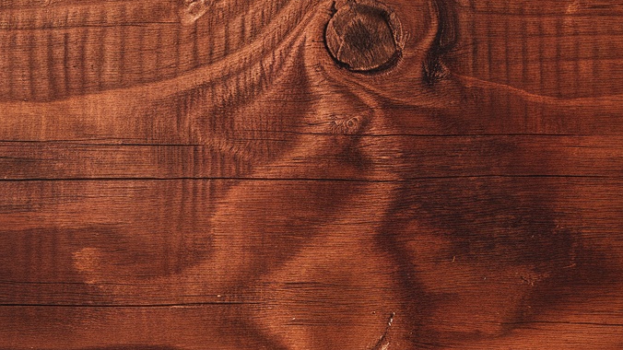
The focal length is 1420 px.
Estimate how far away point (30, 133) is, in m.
0.48
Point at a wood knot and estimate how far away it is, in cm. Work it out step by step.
Position in the image: (364, 36)
Edge pixels: (332, 16), (398, 59)
Apparent size = sqrt((398 - 332)^2 + (59 - 16)^2) = 79 px
True size ≈ 2.7 cm
Distance from the camera = focal length * true size / apparent size = 1420 * 2.7 / 79 = 48.5 cm
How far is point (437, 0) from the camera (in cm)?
48.5
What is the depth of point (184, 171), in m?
0.48
